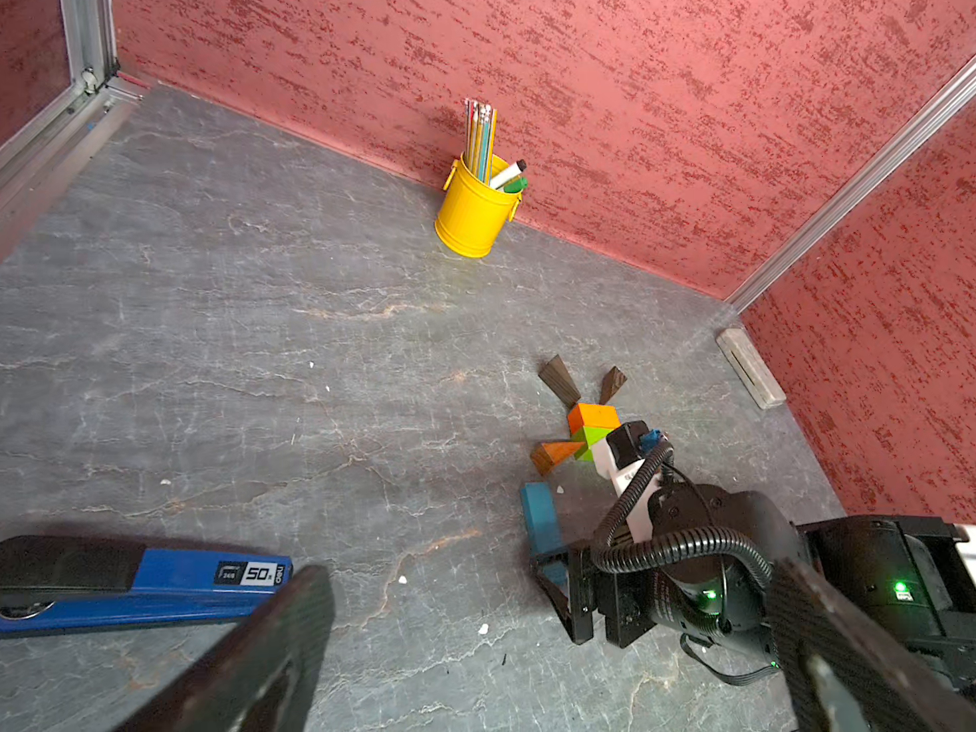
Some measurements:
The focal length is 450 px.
Query: In the gripper's frame, what is the left/right and up/down move toward the blue stapler seen at (48, 584)?
Result: 26.2 centimeters to the left, then 12.8 centimeters down
Query: Camera distance of the blue stapler seen at (48, 584)?
Result: 23.3 centimeters
